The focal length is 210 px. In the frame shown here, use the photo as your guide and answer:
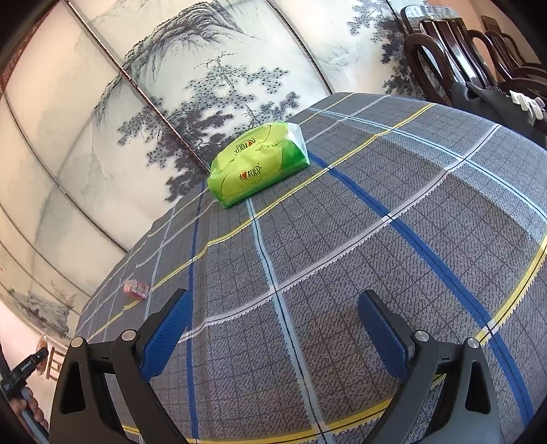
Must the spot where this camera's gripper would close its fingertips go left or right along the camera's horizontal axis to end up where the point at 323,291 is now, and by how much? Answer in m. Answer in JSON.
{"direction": "right", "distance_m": 0.032}

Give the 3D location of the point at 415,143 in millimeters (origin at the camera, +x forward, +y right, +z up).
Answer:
(173, 149, 93)

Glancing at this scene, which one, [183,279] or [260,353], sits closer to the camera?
[260,353]

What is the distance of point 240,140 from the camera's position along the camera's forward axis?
28.2 cm

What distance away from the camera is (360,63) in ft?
1.762

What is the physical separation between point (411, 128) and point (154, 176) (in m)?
0.680

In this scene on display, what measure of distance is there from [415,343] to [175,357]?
204mm

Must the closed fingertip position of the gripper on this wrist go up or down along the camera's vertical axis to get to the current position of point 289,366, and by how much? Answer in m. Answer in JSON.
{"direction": "down", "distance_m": 0.048}

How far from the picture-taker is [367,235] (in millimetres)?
145

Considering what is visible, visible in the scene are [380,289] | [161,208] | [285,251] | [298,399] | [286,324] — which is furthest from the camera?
[161,208]

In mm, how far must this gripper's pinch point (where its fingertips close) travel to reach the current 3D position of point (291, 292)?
26

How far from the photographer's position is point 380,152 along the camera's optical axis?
0.642ft

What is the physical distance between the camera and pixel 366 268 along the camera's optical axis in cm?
12.9

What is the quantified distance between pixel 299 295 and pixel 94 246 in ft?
3.087

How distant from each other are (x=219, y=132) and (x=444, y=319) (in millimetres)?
654

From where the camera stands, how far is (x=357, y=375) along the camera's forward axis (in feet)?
0.287

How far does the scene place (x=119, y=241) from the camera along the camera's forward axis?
2.228 feet

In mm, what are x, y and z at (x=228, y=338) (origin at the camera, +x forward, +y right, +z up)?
(150, -37, -86)

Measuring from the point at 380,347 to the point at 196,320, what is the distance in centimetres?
16.9

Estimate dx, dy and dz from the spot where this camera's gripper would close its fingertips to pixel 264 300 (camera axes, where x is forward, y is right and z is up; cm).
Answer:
(3.0, -0.9, -1.7)

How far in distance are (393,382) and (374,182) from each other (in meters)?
0.161

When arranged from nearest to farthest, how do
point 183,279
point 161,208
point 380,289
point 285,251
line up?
point 380,289
point 285,251
point 183,279
point 161,208

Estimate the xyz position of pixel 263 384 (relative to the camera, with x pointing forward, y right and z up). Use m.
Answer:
(0.111, -0.007, -0.099)

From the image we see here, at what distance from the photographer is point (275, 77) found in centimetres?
52.5

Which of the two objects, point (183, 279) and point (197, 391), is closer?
point (197, 391)

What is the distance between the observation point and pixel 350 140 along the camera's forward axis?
9.60 inches

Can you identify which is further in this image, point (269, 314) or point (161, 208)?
point (161, 208)
